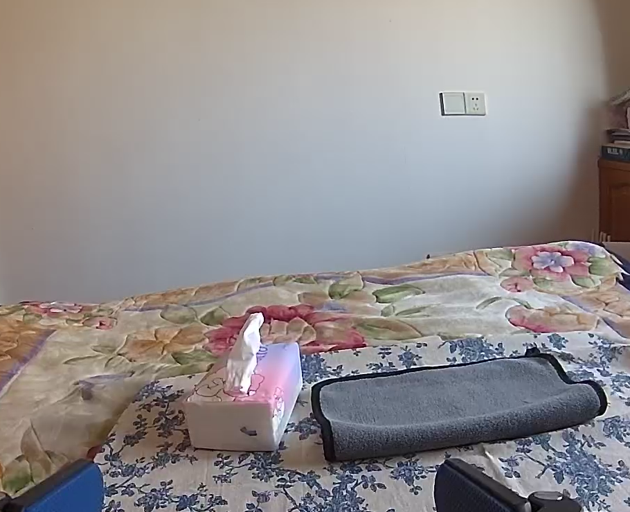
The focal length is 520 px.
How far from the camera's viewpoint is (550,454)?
410mm

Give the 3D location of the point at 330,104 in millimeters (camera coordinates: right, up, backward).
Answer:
(60, 532, -1762)

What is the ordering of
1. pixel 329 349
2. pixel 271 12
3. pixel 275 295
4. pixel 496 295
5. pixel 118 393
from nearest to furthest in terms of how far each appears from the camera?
pixel 118 393, pixel 329 349, pixel 496 295, pixel 275 295, pixel 271 12

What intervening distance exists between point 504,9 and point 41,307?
183.2 centimetres

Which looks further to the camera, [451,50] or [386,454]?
[451,50]

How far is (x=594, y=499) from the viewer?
0.338 meters

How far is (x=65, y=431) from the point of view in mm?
560

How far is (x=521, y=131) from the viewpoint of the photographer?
5.951 feet

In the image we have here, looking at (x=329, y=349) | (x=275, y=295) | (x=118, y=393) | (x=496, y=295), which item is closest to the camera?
(x=118, y=393)

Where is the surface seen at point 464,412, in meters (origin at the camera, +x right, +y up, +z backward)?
(0.153, -0.153, -0.490)

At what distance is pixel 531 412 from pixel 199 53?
163.2 centimetres

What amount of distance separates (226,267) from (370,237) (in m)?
0.528

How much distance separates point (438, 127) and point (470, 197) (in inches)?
11.08

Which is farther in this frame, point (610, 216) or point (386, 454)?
point (610, 216)

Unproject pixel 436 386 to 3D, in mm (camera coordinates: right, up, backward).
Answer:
(139, -143, -560)

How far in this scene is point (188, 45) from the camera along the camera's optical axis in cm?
168.2

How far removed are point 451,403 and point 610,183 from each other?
1685mm

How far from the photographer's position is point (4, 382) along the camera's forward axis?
0.652 metres

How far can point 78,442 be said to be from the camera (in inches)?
21.21

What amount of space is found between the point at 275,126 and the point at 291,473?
149.3cm

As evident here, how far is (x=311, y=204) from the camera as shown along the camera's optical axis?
182.8 centimetres

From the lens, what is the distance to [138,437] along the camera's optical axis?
1.668ft
